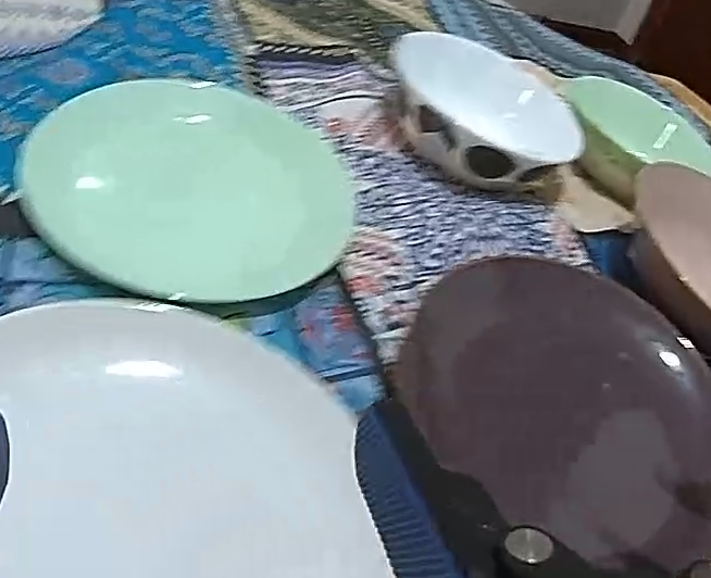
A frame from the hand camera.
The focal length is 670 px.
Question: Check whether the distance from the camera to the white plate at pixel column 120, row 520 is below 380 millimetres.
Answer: Yes

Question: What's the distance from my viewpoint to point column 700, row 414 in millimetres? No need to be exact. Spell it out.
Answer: Three hundred nineteen millimetres

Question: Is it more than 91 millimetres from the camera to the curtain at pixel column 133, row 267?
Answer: Curtain not visible

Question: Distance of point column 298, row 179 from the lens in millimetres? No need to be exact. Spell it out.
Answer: Three hundred eighty-six millimetres

